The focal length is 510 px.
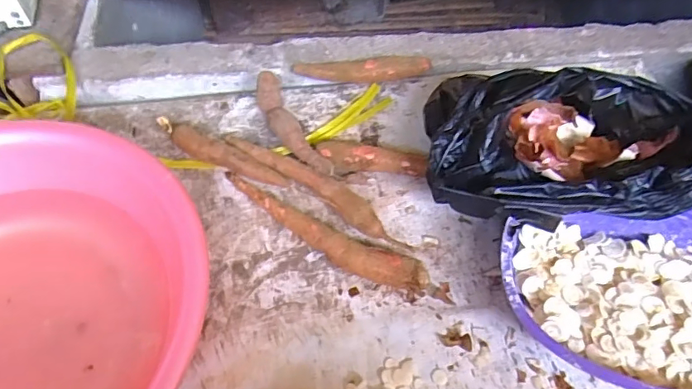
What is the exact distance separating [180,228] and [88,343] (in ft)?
0.517

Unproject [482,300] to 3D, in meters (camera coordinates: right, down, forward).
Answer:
(0.150, 0.117, 0.561)

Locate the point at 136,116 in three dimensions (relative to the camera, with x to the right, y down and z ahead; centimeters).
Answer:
(-29.2, -10.9, 71.5)

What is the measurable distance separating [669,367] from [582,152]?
0.812 feet

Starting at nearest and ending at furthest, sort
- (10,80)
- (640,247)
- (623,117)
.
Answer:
1. (640,247)
2. (623,117)
3. (10,80)

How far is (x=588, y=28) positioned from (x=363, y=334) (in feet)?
2.073

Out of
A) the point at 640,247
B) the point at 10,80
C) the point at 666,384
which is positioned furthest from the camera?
the point at 10,80

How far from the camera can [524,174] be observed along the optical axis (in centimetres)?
58.1

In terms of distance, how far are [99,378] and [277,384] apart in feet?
0.558

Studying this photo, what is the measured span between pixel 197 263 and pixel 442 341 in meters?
0.260

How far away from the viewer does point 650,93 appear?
0.572 metres

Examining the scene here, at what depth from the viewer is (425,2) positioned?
1838 mm

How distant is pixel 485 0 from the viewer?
1789 millimetres

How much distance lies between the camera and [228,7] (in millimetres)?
1583

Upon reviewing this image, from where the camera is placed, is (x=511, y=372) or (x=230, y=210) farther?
(x=230, y=210)

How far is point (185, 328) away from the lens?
426mm

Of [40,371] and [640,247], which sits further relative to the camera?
[640,247]

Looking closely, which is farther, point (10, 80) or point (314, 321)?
point (10, 80)

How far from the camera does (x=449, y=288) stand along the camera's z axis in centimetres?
56.9

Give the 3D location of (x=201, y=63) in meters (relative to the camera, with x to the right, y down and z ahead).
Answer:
(-0.215, -0.195, 0.760)

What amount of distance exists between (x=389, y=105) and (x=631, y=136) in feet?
1.012

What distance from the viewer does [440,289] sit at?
567mm

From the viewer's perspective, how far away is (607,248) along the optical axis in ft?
1.839
